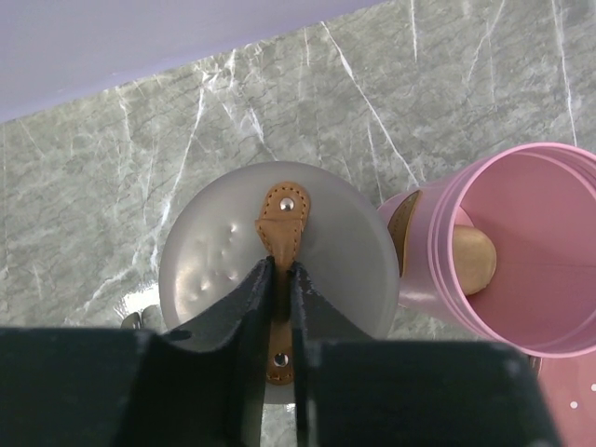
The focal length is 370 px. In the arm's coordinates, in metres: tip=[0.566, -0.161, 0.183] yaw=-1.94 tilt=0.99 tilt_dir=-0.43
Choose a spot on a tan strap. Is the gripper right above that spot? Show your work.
Tan strap: at (286, 207)
Spot straight below the gripper: (282, 269)
Gap right in the image ~ 0.001 m
Gap up in the image ~ 0.026 m
Image right, in the arm's axes = (cos(yaw), sin(yaw)) = (cos(-1.94), sin(-1.94)) = (-0.361, -0.933)
Image up, in the arm's axes = (-sin(yaw), cos(yaw)) = (0.933, -0.361)
Move = gap right * image right + gap up * image up = 0.001 * (-0.361, -0.933) + 0.026 * (0.933, -0.361) = (0.024, -0.010) m
Target = tip + move = (0.566, -0.161) + (0.024, -0.010) = (0.590, -0.171) m
Distance to move = sqrt(0.024**2 + (-0.010)**2) = 0.026 m
Lined up (within 0.02 m)? 0.026 >= 0.02, so no
